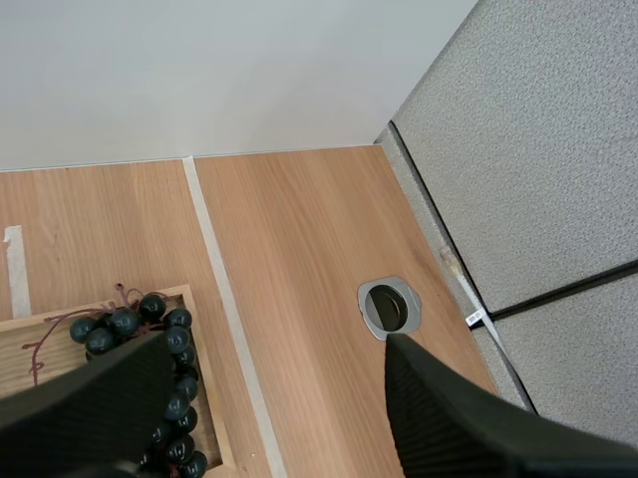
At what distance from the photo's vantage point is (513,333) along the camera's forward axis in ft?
1.394

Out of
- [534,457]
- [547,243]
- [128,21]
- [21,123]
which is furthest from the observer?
[547,243]

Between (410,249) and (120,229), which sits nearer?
(120,229)

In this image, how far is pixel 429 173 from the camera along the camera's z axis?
0.490m

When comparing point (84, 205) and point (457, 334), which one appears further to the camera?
point (457, 334)

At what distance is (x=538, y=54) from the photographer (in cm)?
33.9

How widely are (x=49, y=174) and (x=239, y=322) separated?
0.769 ft

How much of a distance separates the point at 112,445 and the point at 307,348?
312 millimetres

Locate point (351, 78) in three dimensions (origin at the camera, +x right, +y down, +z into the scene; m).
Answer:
(0.032, -0.176, 0.411)

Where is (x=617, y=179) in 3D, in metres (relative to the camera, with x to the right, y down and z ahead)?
(0.239, -0.051, 0.309)

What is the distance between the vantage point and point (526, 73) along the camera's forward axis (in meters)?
0.352

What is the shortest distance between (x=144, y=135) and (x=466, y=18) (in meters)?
0.346

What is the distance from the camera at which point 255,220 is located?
43.1 centimetres

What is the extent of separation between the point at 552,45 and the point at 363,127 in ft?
0.758

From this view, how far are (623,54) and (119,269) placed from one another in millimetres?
453

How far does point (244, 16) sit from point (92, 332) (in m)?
0.266

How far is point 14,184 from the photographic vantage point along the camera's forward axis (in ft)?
1.171

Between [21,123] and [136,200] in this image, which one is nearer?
[21,123]

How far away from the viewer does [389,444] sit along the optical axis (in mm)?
377

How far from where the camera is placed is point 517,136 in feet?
1.229

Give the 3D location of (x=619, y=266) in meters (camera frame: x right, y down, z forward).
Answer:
(0.250, 0.020, 0.320)

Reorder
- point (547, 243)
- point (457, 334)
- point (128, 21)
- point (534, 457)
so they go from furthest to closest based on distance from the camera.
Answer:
point (457, 334)
point (547, 243)
point (128, 21)
point (534, 457)

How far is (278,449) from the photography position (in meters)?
0.340
